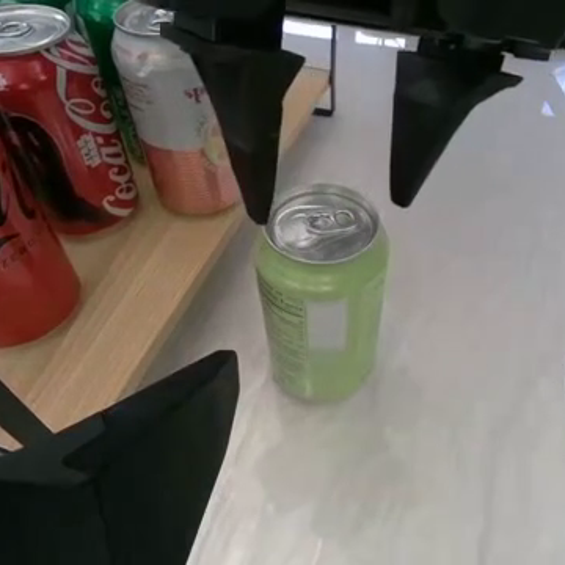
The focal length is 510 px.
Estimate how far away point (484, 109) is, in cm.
53.3
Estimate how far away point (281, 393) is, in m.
0.309
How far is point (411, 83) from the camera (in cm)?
24.1
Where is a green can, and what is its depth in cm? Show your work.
Position in the image: (324, 242)
Opposite edges: (259, 284), (382, 300)
Span in pixels = √((382 - 259)² + (300 - 284)²) = 124 px
Real span ≈ 5.9 cm
Distance from the camera = focal length × real span / span in pixels = 510 × 5.9 / 124 = 24.3 cm
